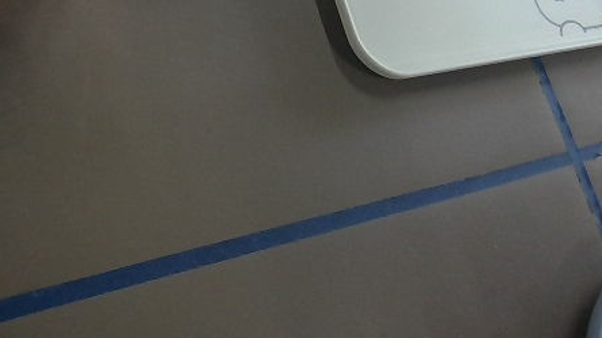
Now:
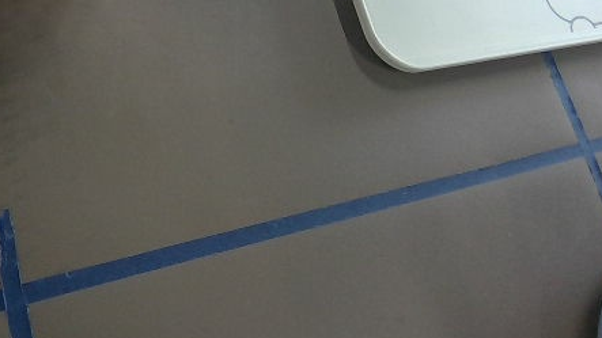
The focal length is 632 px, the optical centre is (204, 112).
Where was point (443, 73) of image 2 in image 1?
[430, 79]
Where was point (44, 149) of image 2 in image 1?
[9, 161]
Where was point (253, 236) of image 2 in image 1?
[230, 251]
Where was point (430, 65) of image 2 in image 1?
[415, 72]
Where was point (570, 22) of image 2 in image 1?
[559, 26]
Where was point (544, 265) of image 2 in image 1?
[531, 277]
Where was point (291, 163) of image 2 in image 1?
[271, 174]
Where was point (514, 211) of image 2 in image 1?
[501, 221]
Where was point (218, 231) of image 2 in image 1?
[193, 246]
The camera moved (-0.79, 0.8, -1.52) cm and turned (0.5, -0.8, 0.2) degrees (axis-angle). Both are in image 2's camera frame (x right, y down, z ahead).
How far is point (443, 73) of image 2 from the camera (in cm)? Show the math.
Same point in image 1: (430, 79)
Lens distortion: small
Corrected for the turn = (430, 79) rotated by (-0.5, 0.8, -0.2) degrees = (440, 84)
Disparity in y = 84 − 73 = 11 px
Pixels from centre = 84 − 112 = -28 px
Depth = (focal length × move down − pixels from centre × move ahead) / disparity = (632 × 0.8 − (-28) × (-1.52)) / 11 = (505.6 − 42.56) / 11 = 463.04 / 11 = 42.1 cm
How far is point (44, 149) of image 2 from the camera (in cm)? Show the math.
Same point in image 1: (9, 161)
Lens distortion: small
Corrected for the turn = (9, 161) rotated by (-0.5, 0.8, -0.2) degrees = (19, 167)
Disparity in x = 19 − 44 = -25 px
Pixels from centre = 19 − 204 = -185 px
Depth = (focal length × move right − pixels from centre × move ahead) / disparity = (632 × (-0.79) − (-185) × (-1.52)) / (-25) = (-499.28 − 281.2) / (-25) = -780.48 / (-25) = 31.2 cm
